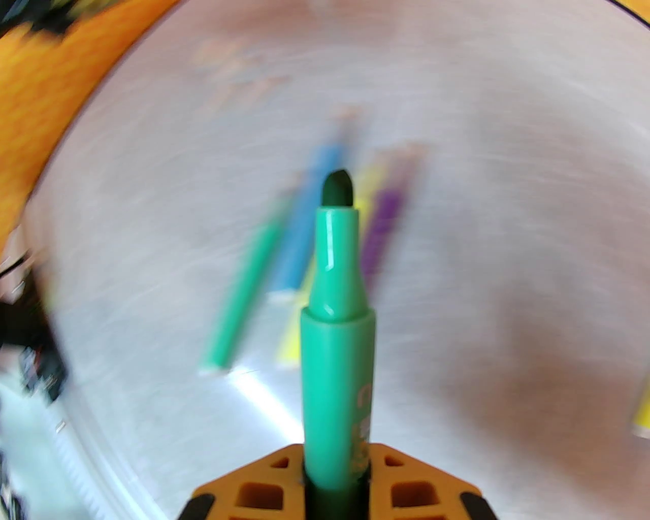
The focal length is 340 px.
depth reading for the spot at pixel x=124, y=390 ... 0.23 m
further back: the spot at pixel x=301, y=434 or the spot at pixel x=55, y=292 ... the spot at pixel x=55, y=292
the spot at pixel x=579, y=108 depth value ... 0.16 m
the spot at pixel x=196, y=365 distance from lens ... 0.21 m
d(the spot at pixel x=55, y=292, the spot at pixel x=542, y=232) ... 0.45 m
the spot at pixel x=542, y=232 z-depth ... 0.16 m
